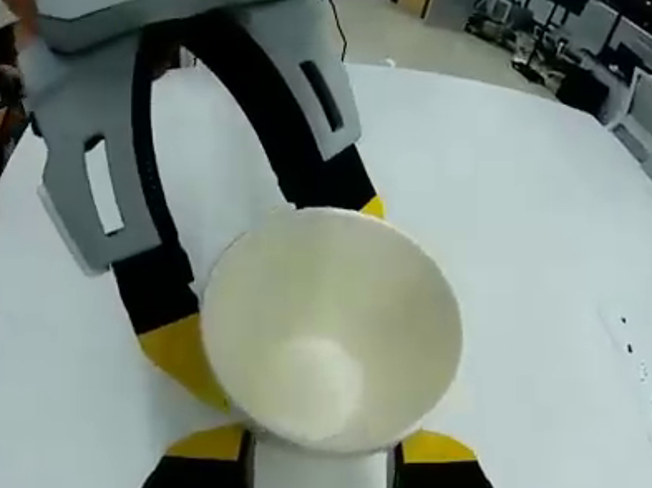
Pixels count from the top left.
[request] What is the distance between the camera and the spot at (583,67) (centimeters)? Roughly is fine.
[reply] 280cm
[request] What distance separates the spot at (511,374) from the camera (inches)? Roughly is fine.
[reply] 9in
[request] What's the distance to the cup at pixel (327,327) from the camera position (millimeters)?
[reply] 111mm
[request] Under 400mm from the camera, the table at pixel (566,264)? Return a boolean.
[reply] True
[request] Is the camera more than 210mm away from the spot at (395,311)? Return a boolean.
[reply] False
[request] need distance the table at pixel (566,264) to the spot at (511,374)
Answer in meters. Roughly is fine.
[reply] 0.16m
